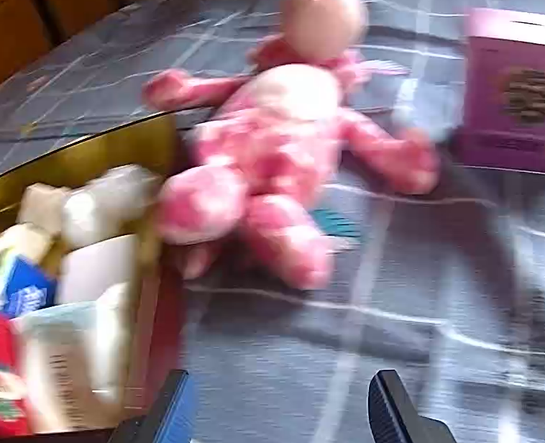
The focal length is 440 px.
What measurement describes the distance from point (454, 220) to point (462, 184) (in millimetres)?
35

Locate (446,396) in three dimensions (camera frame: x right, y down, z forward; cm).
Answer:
(9.3, 9.2, 20.8)

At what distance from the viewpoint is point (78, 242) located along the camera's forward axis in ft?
1.01

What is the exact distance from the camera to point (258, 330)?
0.861ft

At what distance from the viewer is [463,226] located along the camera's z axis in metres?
0.28

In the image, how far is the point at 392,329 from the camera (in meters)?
0.24

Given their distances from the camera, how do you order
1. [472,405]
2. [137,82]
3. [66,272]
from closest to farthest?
1. [472,405]
2. [66,272]
3. [137,82]

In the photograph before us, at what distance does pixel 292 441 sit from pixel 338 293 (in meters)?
0.10

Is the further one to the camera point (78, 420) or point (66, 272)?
point (66, 272)

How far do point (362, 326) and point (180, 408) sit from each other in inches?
6.59

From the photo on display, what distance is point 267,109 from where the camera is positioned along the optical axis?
0.28m

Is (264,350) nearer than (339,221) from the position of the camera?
Yes

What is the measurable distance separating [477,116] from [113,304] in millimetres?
279

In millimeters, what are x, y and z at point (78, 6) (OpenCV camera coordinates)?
(-618, -701, 1199)

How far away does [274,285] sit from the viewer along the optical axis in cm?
28.3

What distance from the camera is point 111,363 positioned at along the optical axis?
214 millimetres

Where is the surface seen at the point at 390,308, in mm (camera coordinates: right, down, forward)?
(71, 51, 254)

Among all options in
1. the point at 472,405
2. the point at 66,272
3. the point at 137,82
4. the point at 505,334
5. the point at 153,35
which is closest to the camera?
the point at 472,405

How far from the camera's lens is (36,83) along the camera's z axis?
0.74 meters

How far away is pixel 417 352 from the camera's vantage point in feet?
0.76

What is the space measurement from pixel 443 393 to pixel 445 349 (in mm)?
27

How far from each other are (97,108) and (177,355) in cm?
42.8

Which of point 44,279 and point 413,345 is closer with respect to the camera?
point 413,345
